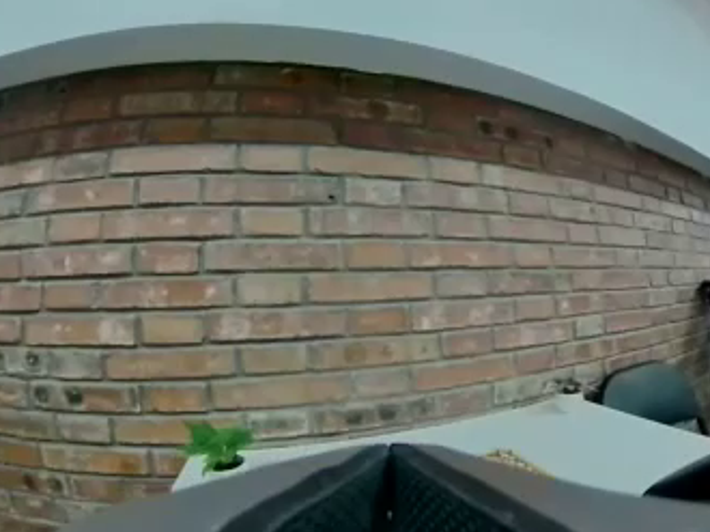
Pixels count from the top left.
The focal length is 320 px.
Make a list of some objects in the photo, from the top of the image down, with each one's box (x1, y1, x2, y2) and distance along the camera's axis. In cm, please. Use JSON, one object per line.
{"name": "dark green chair", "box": [600, 362, 708, 435], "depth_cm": 68.6}
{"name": "green potted plant", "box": [185, 422, 254, 472], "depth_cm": 35.1}

